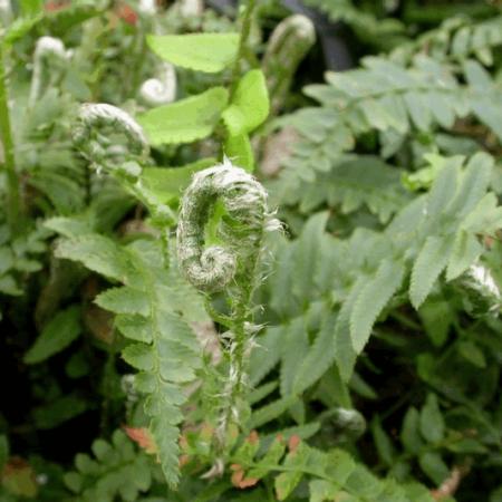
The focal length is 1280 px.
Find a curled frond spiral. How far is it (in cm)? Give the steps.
Location: (231, 227)
Edges: (211, 290), (231, 164)
Size in the image = sqrt((231 - 211)^2 + (290 - 164)^2) = 128 px
Actual size ≈ 4.2 cm
Depth = focal length * actual size / size in the image = 1280 * 4.2 / 128 = 42.0 cm
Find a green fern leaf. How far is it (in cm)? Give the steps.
Location: (345, 334)
Edges: (344, 380), (360, 278)
Size in the image = sqrt((360 - 344)^2 + (380 - 278)^2) = 103 px
Actual size ≈ 4.1 cm
Depth = focal length * actual size / size in the image = 1280 * 4.1 / 103 = 51.0 cm
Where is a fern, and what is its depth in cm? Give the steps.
Location: (148, 331)
Edges: (110, 240), (175, 483)
Size in the image = sqrt((175 - 110)^2 + (483 - 240)^2) = 252 px
Actual size ≈ 9.5 cm
Depth = focal length * actual size / size in the image = 1280 * 9.5 / 252 = 48.3 cm
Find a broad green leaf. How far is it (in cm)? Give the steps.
Location: (196, 50)
Edges: (150, 47), (237, 52)
Size in the image = sqrt((237 - 150)^2 + (52 - 47)^2) = 87 px
Actual size ≈ 3.7 cm
Depth = focal length * actual size / size in the image = 1280 * 3.7 / 87 = 54.4 cm
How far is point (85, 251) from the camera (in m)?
0.515
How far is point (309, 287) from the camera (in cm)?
55.8
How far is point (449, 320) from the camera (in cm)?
57.6
